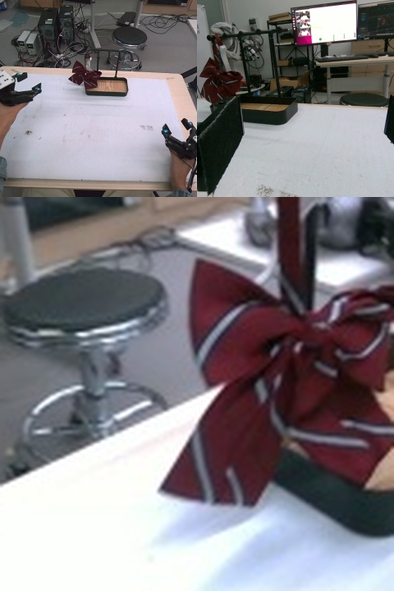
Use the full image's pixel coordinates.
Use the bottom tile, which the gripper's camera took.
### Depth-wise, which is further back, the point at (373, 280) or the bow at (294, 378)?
the point at (373, 280)

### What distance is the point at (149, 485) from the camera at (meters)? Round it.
0.40 meters

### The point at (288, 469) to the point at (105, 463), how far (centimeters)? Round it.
12 centimeters

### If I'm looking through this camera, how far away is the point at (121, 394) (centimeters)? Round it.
153 centimeters

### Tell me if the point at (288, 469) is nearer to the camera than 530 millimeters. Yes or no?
yes

